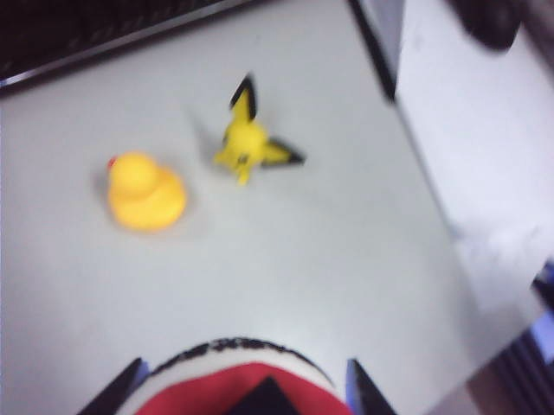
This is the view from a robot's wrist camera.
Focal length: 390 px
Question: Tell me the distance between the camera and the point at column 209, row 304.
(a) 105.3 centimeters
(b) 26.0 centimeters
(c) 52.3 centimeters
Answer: (b) 26.0 centimeters

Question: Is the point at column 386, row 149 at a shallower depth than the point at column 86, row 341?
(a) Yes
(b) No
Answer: (b) No

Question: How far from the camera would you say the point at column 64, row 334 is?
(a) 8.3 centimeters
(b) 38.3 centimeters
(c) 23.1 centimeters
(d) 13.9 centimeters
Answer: (c) 23.1 centimeters

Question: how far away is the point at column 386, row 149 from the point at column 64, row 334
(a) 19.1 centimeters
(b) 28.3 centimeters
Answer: (b) 28.3 centimeters

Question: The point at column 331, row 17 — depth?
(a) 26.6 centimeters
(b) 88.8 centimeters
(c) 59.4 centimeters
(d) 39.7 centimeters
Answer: (d) 39.7 centimeters

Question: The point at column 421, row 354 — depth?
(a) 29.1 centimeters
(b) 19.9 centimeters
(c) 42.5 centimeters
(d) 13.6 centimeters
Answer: (a) 29.1 centimeters

